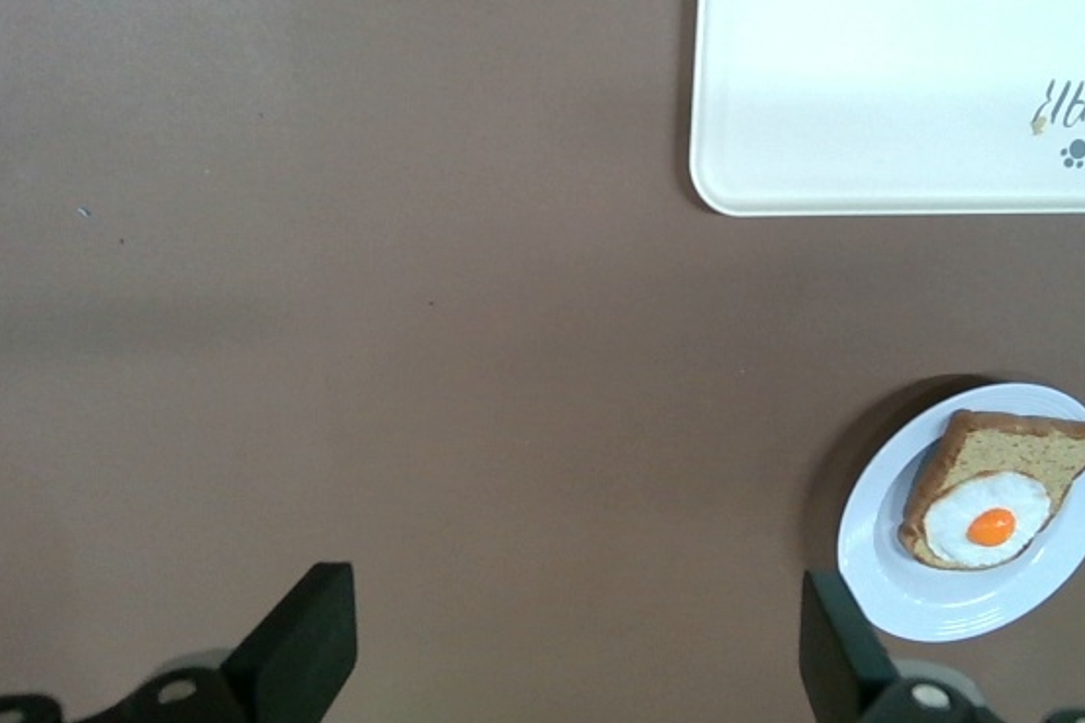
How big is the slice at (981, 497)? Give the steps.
Physical size ≈ 13.5 cm
Opposite edges: (934, 566), (1037, 418)
Size in pixels = √((1037 - 934)² + (566 - 418)²) = 180 px
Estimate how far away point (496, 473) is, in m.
0.505
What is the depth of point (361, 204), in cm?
43.2
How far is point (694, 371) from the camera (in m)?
0.506
